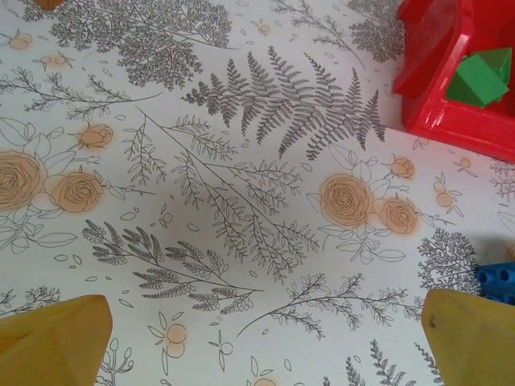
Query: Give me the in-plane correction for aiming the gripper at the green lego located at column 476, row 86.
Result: 162 mm to the right, 42 mm up.
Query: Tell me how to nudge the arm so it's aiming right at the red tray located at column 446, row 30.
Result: 118 mm to the right, 79 mm up.
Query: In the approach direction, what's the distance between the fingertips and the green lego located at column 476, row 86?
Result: 179 mm.
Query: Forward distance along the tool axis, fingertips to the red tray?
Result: 159 mm.
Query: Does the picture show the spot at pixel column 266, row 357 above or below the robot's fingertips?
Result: Below.
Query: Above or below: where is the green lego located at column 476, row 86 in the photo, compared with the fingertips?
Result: Above.
